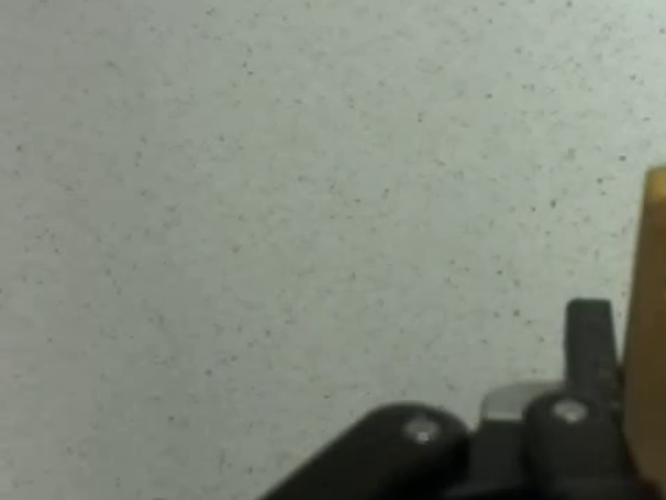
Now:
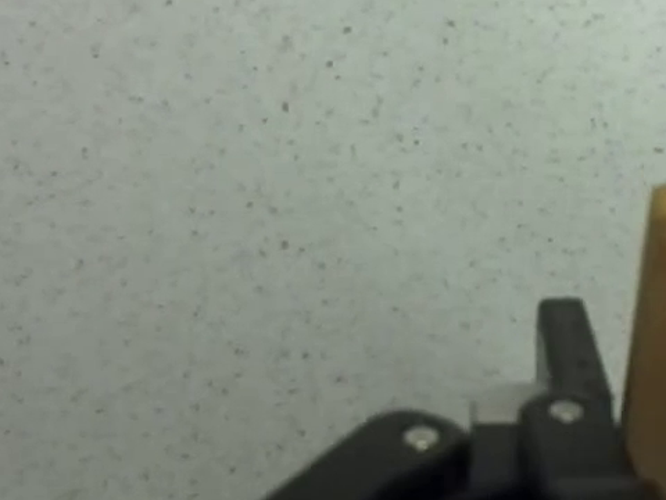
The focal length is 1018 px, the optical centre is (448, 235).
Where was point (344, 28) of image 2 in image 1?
[621, 154]
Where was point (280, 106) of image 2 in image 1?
[550, 200]
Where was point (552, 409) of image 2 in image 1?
on the gripper
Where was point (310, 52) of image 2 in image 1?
[587, 164]
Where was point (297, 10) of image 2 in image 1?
[588, 129]
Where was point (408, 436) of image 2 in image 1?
on the gripper
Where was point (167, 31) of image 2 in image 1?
[481, 116]
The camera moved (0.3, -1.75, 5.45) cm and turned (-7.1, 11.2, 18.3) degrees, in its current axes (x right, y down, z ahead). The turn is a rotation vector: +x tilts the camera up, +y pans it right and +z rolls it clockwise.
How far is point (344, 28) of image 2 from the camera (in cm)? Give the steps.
Same point in image 1: (621, 154)
Lens distortion: small
Without the rotation = (621, 154) rotated by (7.1, -11.2, -18.3) degrees = (370, 9)
Shift in x = 370 - 344 = 26 px
Pixels from centre = 370 - 448 = -78 px
Depth = (focal length * move right - pixels from centre * move ahead) / shift = (1018 * 0.3 - (-78) * 5.45) / 26 = (305.4 - (-425.1)) / 26 = 730.5 / 26 = 28.1 cm
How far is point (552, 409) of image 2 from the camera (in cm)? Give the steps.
Same point in image 1: it moves with the camera, so can't triangulate
Depth ≈ 12.7 cm
